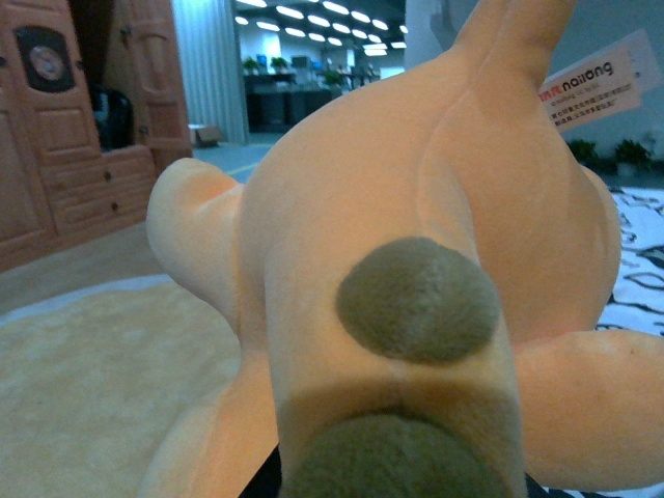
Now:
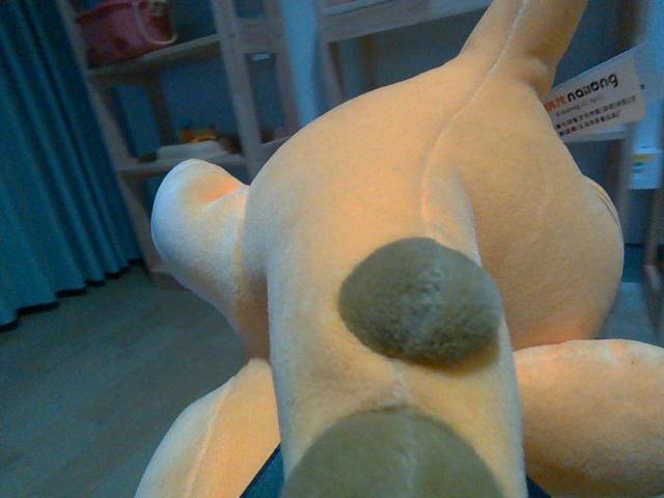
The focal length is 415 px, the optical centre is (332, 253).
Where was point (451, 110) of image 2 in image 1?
moved
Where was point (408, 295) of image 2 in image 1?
moved
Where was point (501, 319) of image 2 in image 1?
on the gripper
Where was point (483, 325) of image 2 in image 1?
on the gripper
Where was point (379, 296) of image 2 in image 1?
moved
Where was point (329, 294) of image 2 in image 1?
moved
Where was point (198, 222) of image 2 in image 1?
moved
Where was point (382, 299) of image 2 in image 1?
moved
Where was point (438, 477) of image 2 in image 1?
on the gripper
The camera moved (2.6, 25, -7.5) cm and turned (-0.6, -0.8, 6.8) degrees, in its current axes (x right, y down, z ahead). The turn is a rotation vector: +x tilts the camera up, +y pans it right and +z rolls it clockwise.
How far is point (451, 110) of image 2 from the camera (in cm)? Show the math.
Match in image 1: it moved, so can't triangulate
Estimated depth ≈ 10.8 cm
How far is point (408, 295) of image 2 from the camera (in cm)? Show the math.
Match in image 1: it moved, so can't triangulate
Estimated depth ≈ 6.1 cm
